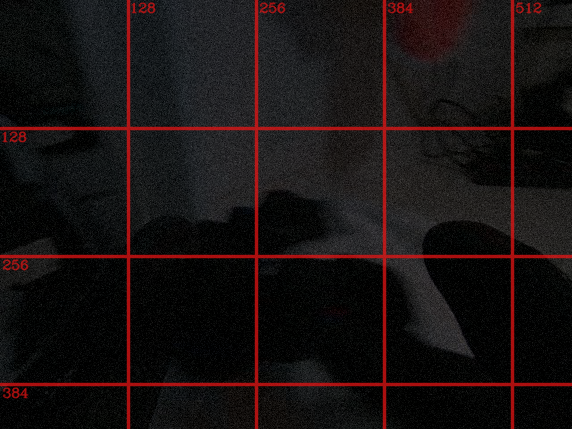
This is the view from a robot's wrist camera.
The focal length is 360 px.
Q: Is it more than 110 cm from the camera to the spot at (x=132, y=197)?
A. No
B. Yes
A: A. No
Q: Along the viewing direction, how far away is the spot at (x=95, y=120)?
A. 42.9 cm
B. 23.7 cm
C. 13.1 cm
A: A. 42.9 cm
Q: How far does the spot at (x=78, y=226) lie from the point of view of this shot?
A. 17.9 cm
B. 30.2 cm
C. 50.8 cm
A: C. 50.8 cm
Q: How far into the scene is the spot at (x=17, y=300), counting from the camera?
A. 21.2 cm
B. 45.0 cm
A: B. 45.0 cm
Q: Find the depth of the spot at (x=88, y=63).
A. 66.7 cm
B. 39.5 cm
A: B. 39.5 cm
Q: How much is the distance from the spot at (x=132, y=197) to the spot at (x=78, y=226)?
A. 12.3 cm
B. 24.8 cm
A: A. 12.3 cm
